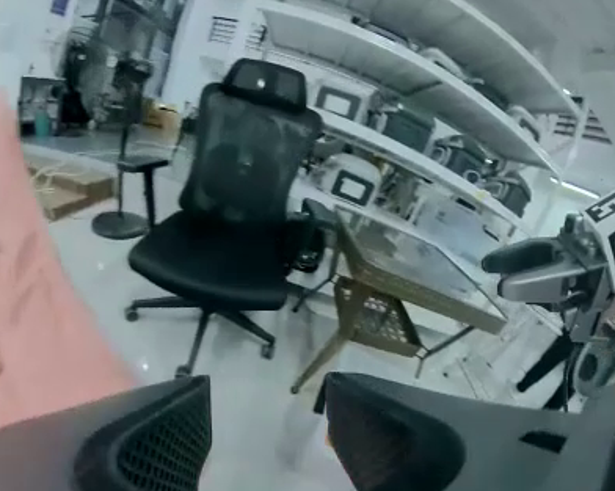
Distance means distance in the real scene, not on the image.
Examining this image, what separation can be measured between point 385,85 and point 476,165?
74.6 cm

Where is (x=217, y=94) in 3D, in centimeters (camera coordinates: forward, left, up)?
(81.5, 33.7, 60.9)

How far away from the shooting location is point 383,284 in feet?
1.974

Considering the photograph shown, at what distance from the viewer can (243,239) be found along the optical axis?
87.1 cm

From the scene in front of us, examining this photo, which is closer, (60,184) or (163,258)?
(163,258)

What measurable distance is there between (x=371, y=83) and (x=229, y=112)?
1.038 meters

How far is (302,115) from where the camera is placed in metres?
0.903

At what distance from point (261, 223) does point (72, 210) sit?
4.976 feet

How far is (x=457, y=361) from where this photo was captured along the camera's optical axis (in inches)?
59.58

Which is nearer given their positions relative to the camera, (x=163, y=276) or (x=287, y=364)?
(x=163, y=276)

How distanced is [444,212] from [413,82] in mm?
872

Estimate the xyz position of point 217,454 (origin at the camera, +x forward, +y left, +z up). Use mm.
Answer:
(535, 255, -644)

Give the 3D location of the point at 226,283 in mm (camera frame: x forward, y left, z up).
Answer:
(624, 224, -105)

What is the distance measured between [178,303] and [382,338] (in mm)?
837

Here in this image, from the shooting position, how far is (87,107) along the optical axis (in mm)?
2414

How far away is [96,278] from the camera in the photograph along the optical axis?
895 mm

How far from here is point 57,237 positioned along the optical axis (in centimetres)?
97.2

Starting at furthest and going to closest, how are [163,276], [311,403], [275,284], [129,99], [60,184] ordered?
[60,184], [129,99], [311,403], [275,284], [163,276]

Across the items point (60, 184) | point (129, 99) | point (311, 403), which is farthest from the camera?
point (60, 184)

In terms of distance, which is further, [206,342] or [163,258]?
[206,342]

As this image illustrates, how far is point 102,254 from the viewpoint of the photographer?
1050 millimetres

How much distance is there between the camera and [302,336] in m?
1.173

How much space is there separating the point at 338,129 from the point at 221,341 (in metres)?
1.091
